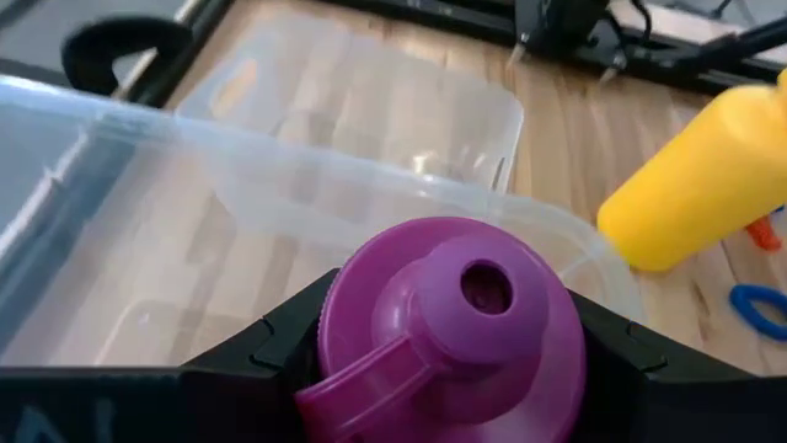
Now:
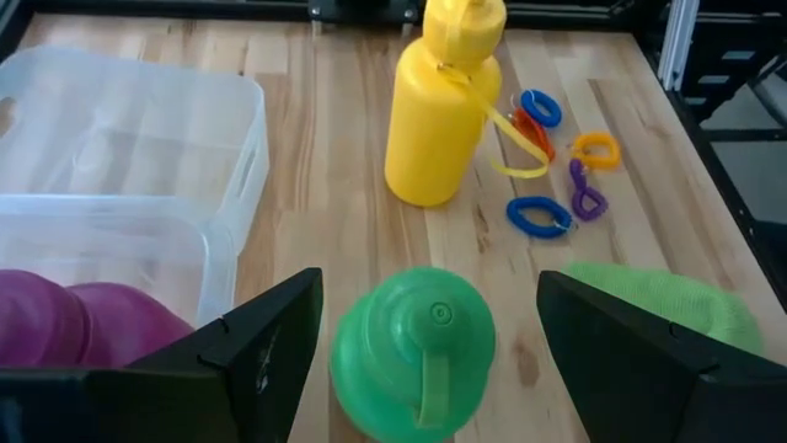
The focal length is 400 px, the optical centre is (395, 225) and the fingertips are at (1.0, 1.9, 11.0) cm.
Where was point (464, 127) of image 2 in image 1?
[773, 192]
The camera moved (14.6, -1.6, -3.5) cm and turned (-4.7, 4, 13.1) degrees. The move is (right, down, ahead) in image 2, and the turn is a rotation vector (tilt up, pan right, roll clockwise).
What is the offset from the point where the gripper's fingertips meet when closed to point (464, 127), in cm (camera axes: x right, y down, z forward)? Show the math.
In image 1: (773, 192)
Lens distortion: small
Corrected for the turn = (773, 192) rotated by (4.7, -4, -13.1) degrees = (710, 83)
Shift in x = 710 - 464 = 246 px
Pixels from centre = 710 - 395 = 315 px
Depth = (focal length · move right - pixels from centre · move ahead) / shift = (400 · 14.6 - 315 · (-3.5)) / 246 = (5840 - (-1102.5)) / 246 = 6942.5 / 246 = 28.2 cm
Right of the camera = (x - centre x) · depth / focal length = (464 - 395) · 28.2 / 400 = 4.9 cm
Down from the camera = (y - centre y) · depth / focal length = (127 - 225) · 28.2 / 400 = -6.9 cm
Offset = (right, down, depth) - fingertips = (4.9, -6.9, 28.2) - (1.0, 1.9, 11.0) = (3.9, -8.8, 17.2) cm
Between the fingers? no
